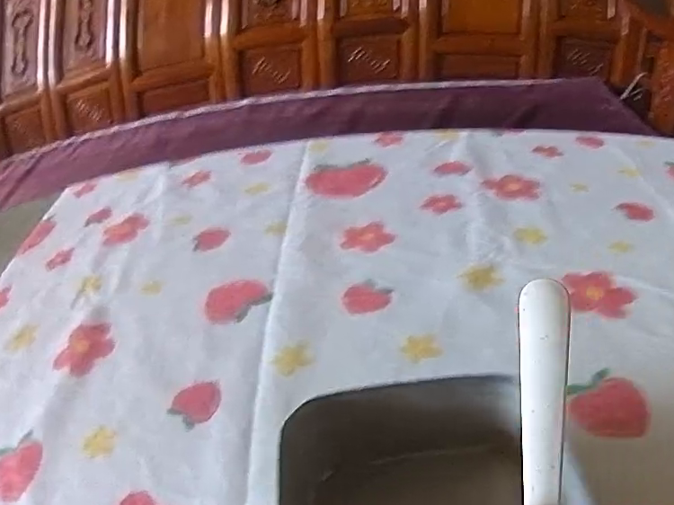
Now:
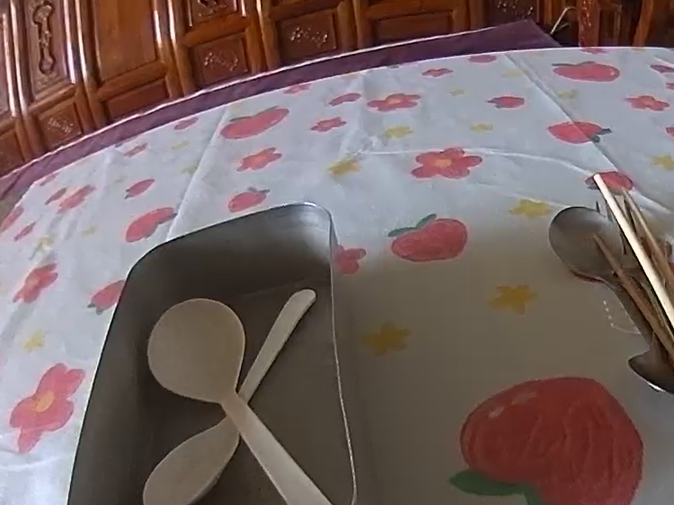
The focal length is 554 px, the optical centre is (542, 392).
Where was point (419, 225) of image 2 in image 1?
[592, 384]
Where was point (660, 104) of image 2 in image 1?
out of view
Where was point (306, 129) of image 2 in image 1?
[417, 206]
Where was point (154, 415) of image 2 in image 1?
out of view
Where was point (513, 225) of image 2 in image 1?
out of view
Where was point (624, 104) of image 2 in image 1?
out of view
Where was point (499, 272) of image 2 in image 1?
out of view
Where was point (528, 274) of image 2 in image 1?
out of view
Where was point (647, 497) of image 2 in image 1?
out of view
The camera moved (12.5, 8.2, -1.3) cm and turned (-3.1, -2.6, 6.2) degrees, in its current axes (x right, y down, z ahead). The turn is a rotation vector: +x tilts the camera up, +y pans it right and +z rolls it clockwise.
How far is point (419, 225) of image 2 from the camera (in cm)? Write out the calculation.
Same point in image 1: (592, 384)
Lens distortion: too large to triangulate
Estimated depth ≈ 34.6 cm
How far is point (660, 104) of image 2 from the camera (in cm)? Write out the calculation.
Same point in image 1: out of view, so can't triangulate
Estimated depth ≈ 50.4 cm
